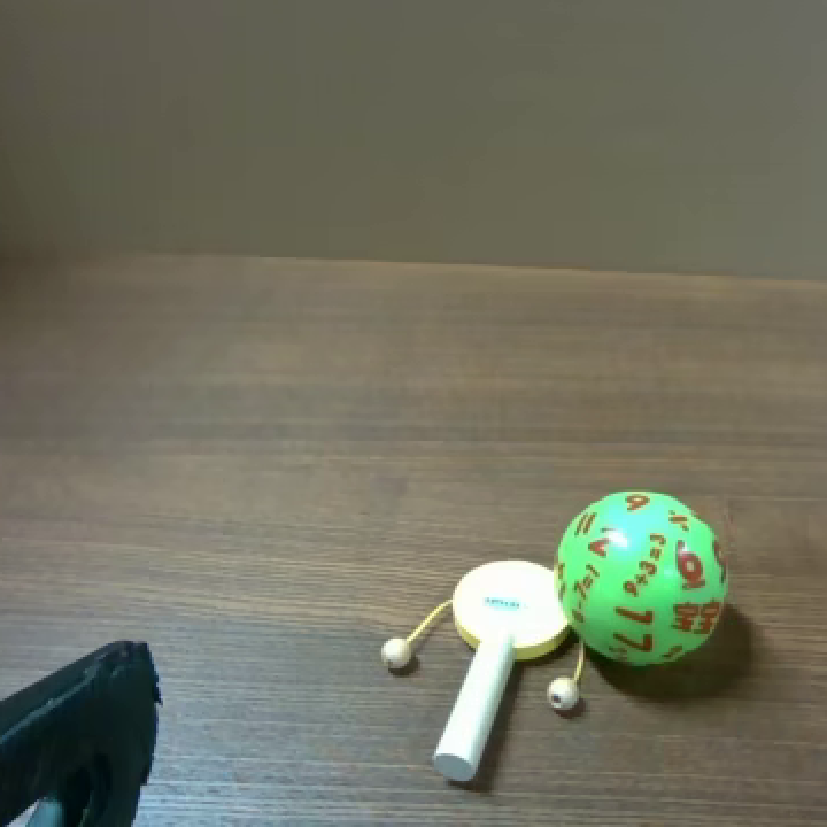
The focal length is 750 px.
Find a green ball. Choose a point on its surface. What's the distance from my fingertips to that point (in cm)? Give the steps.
Where the fingertips would meet: pixel (510, 679), depth ≈ 9.5 cm
Green ball: pixel (642, 563), depth ≈ 26.2 cm
Forward = object depth - fingertip depth = 26.2 - 9.5 = 16.7 cm
Right of the fingertips ≈ 4.5 cm
Down from the fingertips ≈ 1.8 cm
Distance = √(forward² + right² + down²) = √(16.7² + 4.5² + 1.8²) = 17.4 cm
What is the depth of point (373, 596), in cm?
32.7
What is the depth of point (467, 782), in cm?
25.7
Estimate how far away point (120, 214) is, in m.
0.63
